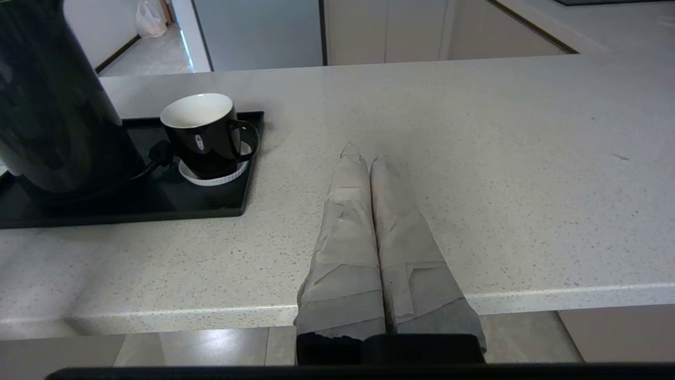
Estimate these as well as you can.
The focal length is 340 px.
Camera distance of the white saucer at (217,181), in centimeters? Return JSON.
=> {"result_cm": 44.3}
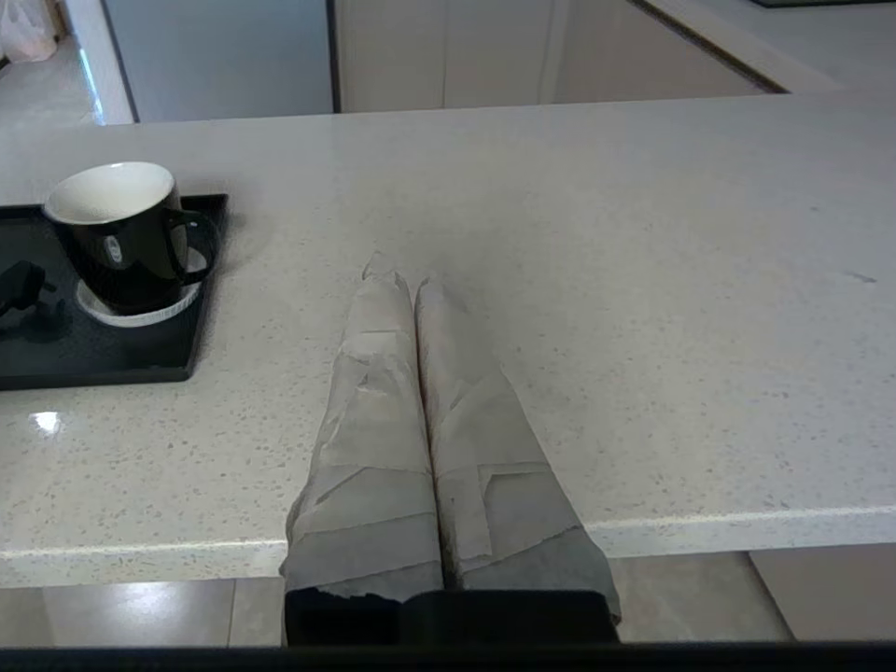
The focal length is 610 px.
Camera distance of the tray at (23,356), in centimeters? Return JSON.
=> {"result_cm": 42.4}
